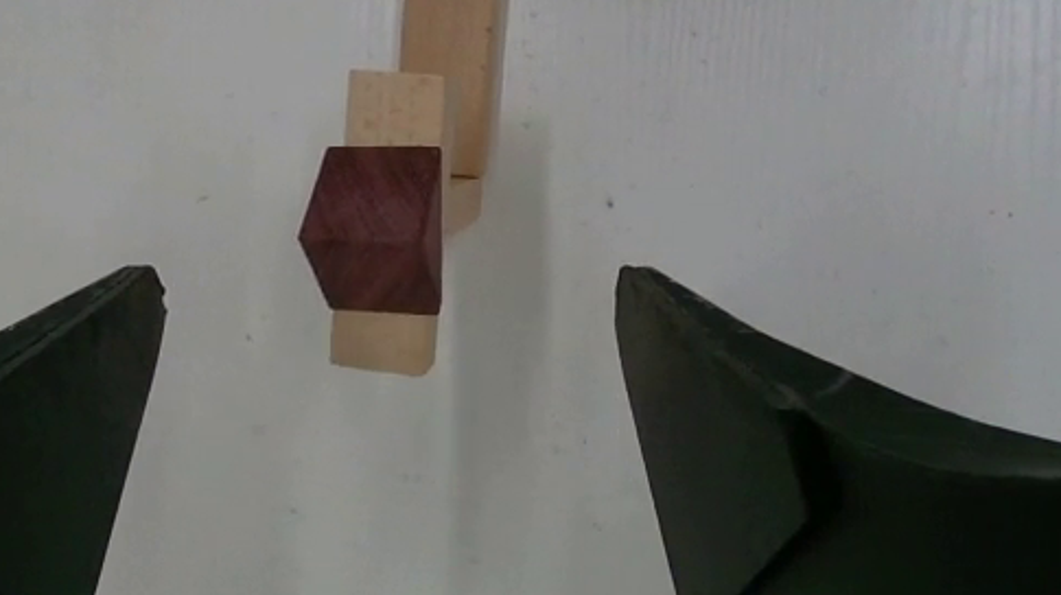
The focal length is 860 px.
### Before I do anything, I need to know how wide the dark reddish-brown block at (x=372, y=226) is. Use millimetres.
32

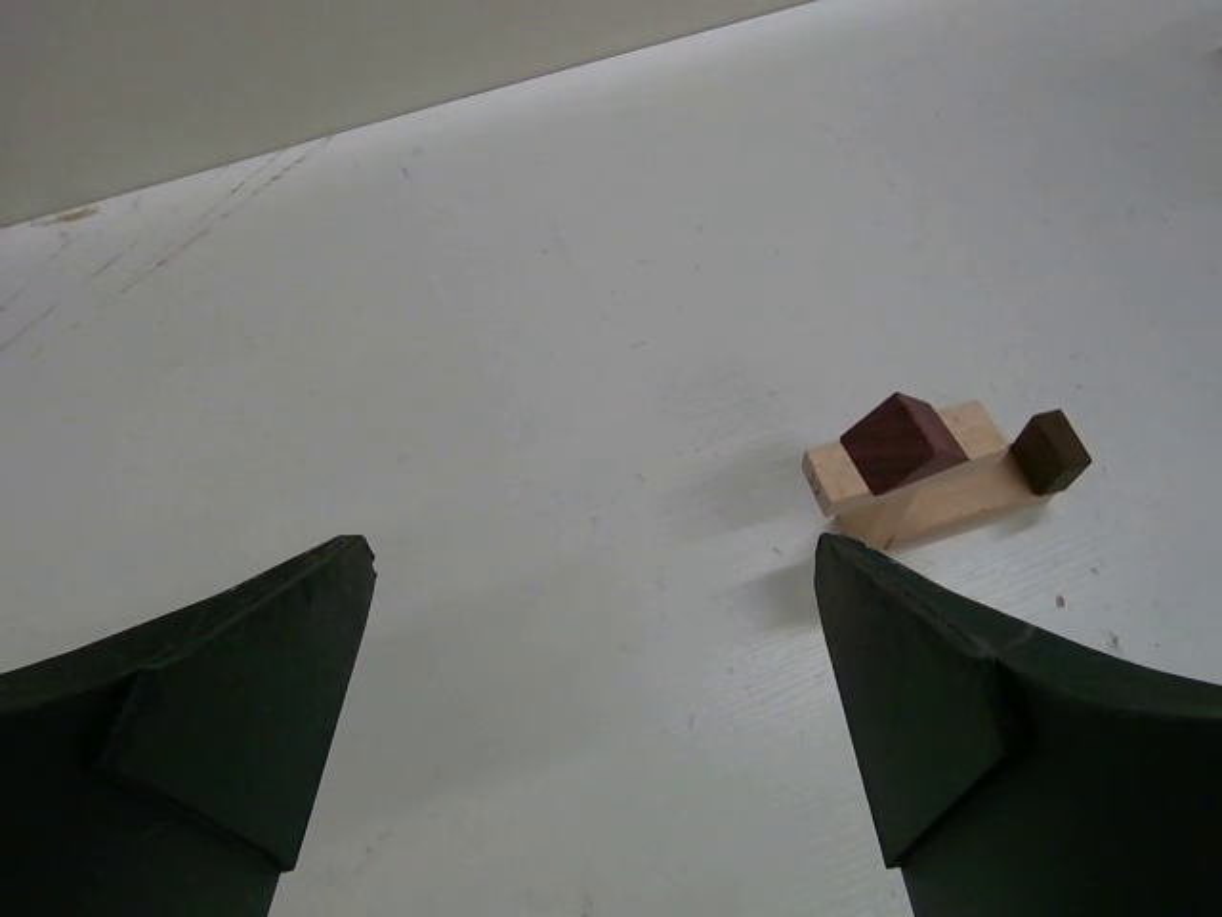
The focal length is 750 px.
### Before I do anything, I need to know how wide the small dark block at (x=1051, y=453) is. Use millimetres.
30

